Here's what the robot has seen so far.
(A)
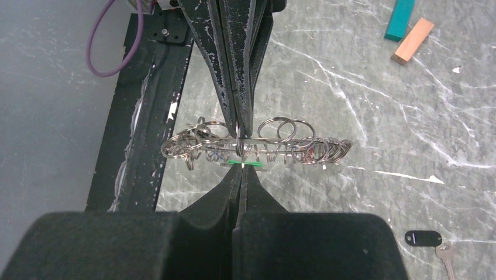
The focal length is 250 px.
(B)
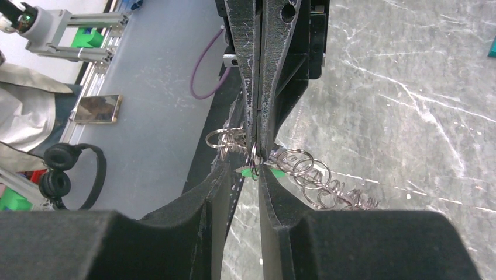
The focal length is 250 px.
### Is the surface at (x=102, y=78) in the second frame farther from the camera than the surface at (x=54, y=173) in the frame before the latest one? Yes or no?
Yes.

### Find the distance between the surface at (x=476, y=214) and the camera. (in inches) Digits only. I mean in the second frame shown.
12.8

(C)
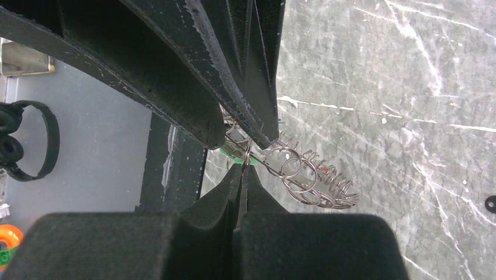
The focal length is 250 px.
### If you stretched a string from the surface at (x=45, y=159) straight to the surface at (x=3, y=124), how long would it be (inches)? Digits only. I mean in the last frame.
5.0

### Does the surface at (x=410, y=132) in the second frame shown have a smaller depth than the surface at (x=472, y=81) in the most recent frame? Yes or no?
No.

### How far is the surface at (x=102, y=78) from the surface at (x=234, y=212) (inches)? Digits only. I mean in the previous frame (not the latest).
21.8

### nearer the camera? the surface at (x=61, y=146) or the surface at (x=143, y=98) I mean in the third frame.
surface at (x=143, y=98)

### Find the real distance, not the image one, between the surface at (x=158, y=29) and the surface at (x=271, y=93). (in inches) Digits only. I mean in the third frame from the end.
9.2

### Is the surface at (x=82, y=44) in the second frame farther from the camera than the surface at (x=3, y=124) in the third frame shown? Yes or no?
Yes.

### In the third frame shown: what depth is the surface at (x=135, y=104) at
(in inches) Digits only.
18.5

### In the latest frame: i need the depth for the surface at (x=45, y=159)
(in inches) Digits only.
20.5

